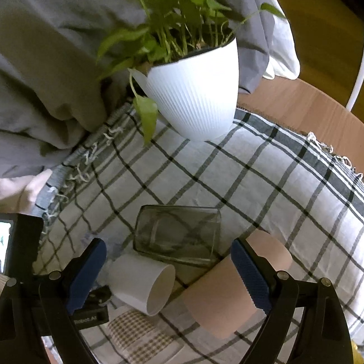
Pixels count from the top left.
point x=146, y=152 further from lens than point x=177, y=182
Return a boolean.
true
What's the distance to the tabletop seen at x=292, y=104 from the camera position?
around 10.3 in
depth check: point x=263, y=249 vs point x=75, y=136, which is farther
point x=75, y=136
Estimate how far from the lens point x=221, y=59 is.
around 5.4 in
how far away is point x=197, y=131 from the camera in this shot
around 9.5 in
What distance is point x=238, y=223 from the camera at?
around 8.2 in
